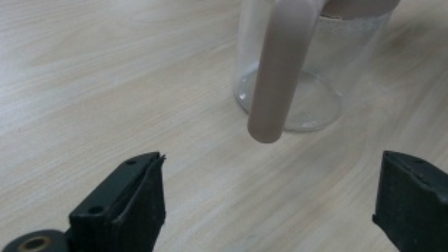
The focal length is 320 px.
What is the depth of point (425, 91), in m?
0.248
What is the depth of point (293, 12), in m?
0.118
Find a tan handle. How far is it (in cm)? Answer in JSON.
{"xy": [296, 10], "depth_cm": 11.8}
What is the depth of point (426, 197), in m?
0.074
